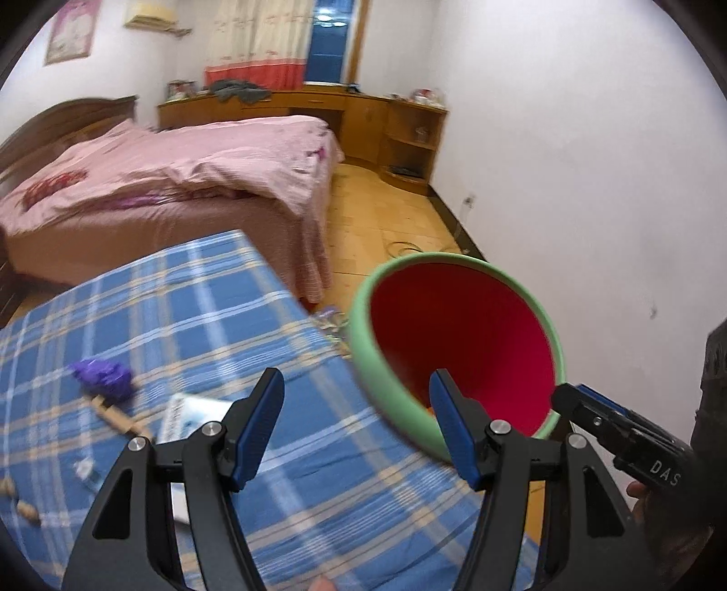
(1) What is the distance between the spot at pixel <521, 91> and the spot at pixel <433, 423>, measured point to point (inches)? Roughly is fine.
Solution: A straight line from the spot at pixel <521, 91> to the spot at pixel <433, 423> would be 59 in long.
(2) In this picture, how far from the camera is the pink bed near <172, 181> (inches)? Roughly is fine.
Solution: The camera sees the pink bed near <172, 181> at a depth of 26 in.
(3) How far does the camera sit from the spot at pixel <360, 438> (inches)? Roughly is fine.
Solution: The depth of the spot at pixel <360, 438> is 7 in.
